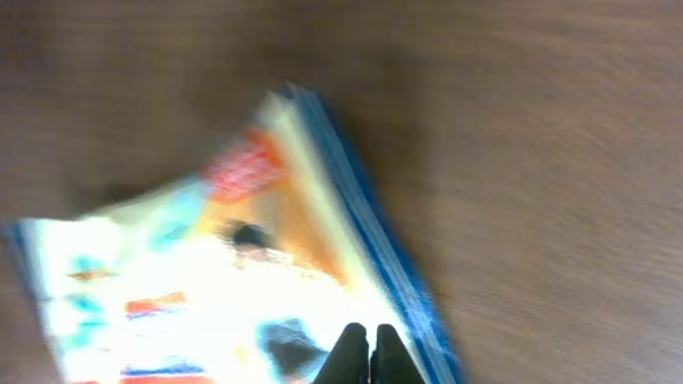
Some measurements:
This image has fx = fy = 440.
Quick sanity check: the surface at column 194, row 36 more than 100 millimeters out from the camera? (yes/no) Yes.
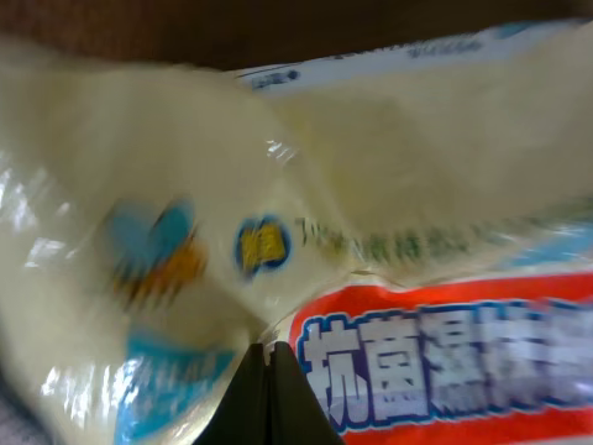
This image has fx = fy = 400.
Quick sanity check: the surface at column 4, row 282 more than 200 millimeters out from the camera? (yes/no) No.
